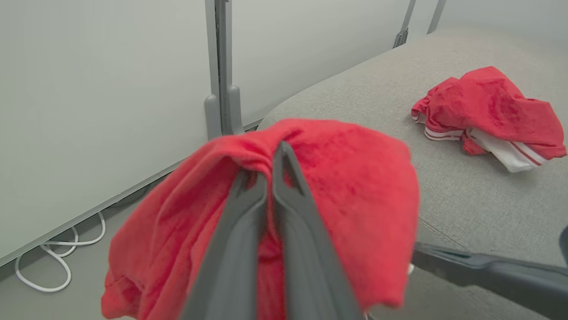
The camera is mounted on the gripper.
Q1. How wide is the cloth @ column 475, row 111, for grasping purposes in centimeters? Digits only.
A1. 11.3

